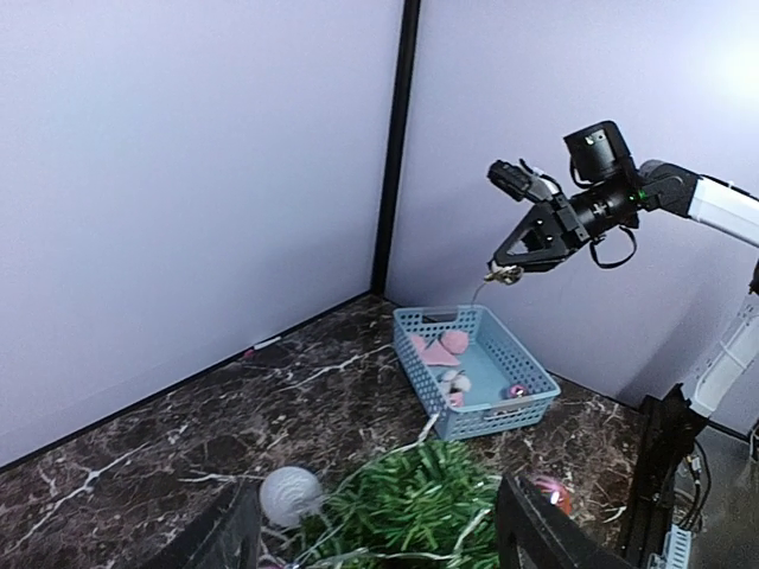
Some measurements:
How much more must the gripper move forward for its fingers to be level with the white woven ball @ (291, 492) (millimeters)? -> I'd say 123 millimeters.
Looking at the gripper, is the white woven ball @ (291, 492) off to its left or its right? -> Hmm, left.
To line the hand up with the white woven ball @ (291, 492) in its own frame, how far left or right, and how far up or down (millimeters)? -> Go 61 millimeters left and 162 millimeters down.
